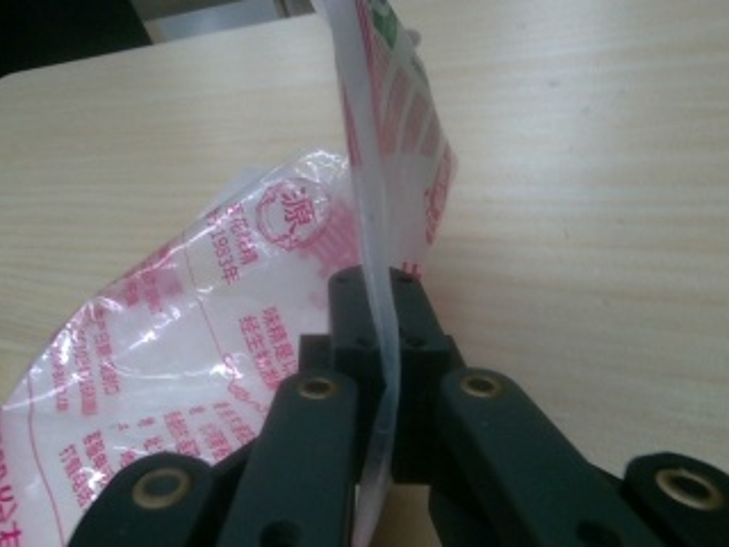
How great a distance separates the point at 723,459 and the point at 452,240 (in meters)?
0.102

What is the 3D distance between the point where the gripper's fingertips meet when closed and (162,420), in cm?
8.3

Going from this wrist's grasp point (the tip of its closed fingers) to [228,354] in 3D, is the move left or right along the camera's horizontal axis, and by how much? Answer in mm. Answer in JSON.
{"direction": "left", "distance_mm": 42}

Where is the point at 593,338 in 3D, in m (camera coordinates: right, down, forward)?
(0.066, 0.019, 0.149)

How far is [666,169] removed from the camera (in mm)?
190

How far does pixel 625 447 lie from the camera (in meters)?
0.127

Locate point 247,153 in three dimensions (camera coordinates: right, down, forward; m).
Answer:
(-0.067, -0.068, 0.275)

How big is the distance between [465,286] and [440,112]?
118 millimetres

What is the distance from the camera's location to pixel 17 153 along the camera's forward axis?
0.374 m

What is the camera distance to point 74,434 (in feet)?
0.507

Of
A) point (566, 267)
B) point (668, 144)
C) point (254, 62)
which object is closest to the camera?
point (566, 267)

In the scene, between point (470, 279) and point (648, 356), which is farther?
point (470, 279)

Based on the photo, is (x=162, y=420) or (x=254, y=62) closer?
(x=162, y=420)

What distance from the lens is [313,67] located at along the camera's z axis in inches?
13.13

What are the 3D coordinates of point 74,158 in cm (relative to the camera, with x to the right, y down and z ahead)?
(-20.8, -8.3, 33.6)

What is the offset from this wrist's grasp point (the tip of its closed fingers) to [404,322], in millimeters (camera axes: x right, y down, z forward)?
(8, 0, -27)

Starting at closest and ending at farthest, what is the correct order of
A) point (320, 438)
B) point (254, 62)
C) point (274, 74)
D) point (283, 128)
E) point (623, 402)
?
point (320, 438) → point (623, 402) → point (283, 128) → point (274, 74) → point (254, 62)

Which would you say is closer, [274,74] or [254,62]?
[274,74]

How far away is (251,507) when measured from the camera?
4.9 cm

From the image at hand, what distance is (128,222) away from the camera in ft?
0.844

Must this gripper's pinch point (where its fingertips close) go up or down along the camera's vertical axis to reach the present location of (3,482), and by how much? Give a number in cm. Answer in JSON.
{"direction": "down", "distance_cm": 6.0}

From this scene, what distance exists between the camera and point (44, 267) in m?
0.248

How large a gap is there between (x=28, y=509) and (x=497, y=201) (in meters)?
0.191

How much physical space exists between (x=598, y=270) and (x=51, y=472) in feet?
0.602

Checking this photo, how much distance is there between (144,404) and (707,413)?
159mm

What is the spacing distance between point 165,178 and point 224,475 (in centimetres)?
25.6

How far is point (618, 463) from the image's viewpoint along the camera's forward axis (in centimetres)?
12.5
